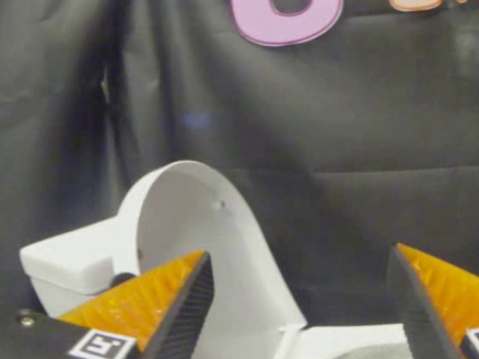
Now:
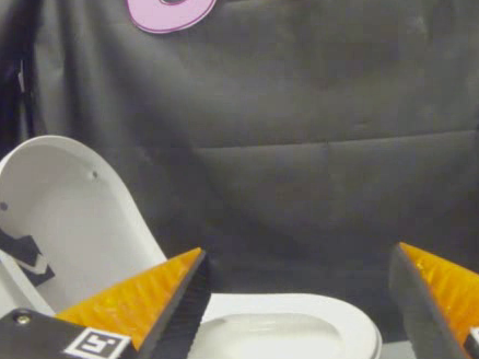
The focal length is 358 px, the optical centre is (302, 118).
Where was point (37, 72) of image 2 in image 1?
[127, 82]
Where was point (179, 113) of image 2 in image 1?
[298, 133]
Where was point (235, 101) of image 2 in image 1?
[363, 122]
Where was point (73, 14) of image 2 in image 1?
[167, 19]
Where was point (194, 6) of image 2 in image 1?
[314, 18]
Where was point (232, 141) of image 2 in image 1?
[357, 165]
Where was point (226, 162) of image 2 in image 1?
[349, 187]
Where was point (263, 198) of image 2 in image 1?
[385, 226]
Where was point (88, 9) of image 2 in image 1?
[185, 14]
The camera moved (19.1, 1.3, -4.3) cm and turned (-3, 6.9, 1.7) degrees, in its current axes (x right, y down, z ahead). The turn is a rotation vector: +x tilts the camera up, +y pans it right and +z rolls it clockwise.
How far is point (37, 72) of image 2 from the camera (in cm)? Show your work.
Same point in image 1: (127, 82)
Lens distortion: too large to triangulate
Depth by eye ≈ 76.3 cm
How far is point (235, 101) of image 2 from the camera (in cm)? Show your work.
Same point in image 1: (363, 122)
Lens distortion: small
Without the rotation = (363, 122) rotated by (3, -6.9, -1.7) degrees = (319, 102)
Parallax in x = 319 - 235 = 84 px
Pixels from centre = 319 - 302 = 17 px
Depth = (focal length · move right - pixels from centre · move ahead) / parallax = (358 · 19.1 - 17 · (-4.3)) / 84 = (6837.8 - (-73.1)) / 84 = 6910.9 / 84 = 82.3 cm
